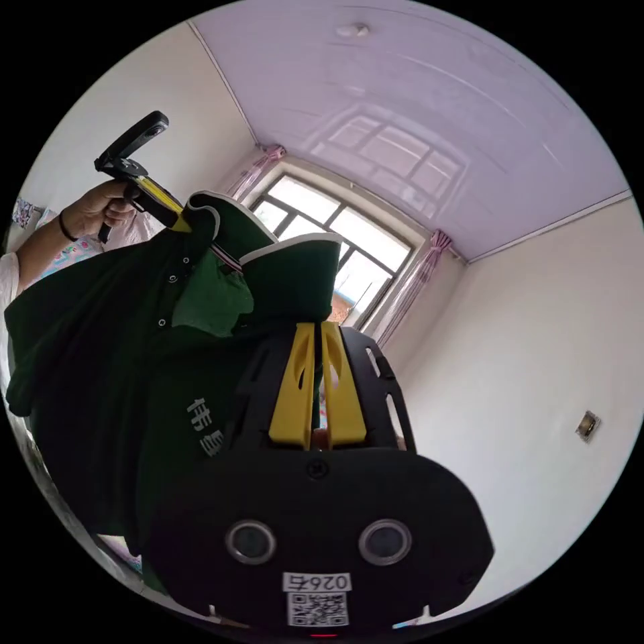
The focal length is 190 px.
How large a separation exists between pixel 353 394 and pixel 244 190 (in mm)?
2903

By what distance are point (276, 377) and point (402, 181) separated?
7.275 feet

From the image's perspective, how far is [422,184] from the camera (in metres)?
1.37

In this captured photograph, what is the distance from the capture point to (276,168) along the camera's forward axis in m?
2.11

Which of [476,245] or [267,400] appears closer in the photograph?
[267,400]

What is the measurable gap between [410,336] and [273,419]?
2183 mm

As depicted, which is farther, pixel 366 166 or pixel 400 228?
pixel 400 228

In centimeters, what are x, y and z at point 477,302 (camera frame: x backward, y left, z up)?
(-141.6, -146.5, 20.1)

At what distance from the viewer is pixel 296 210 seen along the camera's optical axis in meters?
2.29

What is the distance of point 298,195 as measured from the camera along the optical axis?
2.28 metres

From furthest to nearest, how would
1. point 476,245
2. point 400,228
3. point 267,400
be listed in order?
point 400,228 → point 476,245 → point 267,400

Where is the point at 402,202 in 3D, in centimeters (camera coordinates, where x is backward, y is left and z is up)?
(-177.8, -90.9, 138.6)

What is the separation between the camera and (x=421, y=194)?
1504mm

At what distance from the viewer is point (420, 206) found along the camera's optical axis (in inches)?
65.56

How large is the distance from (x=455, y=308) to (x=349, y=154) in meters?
2.02

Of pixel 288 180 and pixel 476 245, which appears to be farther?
pixel 288 180

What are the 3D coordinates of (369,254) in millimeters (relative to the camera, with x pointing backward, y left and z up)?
(-2235, -588, 872)

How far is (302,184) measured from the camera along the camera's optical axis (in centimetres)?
222.2

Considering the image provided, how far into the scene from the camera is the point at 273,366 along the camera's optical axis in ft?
0.28

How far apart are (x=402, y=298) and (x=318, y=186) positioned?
6.133 feet

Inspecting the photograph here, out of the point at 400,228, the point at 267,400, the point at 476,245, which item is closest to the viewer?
the point at 267,400

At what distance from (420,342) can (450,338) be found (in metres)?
0.42

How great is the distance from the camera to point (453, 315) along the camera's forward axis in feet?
5.58
